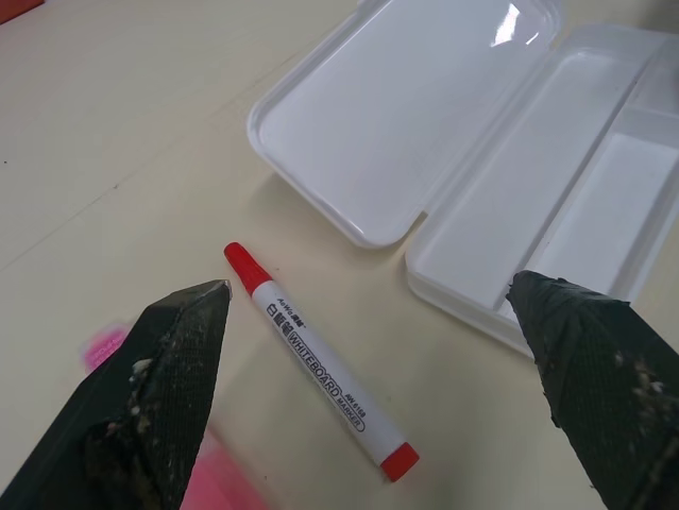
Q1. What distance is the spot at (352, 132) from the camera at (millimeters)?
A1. Maybe 191 millimeters.

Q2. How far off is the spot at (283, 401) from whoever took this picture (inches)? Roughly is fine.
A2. The camera is 7 inches from the spot at (283, 401).

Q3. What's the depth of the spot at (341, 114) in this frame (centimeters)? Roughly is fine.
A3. It's 19 centimeters away.

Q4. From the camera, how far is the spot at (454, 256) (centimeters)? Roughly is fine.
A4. That's 20 centimeters.

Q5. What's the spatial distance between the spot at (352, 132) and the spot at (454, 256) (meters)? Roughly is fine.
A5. Around 0.07 meters, point to point.

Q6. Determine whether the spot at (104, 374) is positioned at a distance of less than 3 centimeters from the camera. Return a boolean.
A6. False

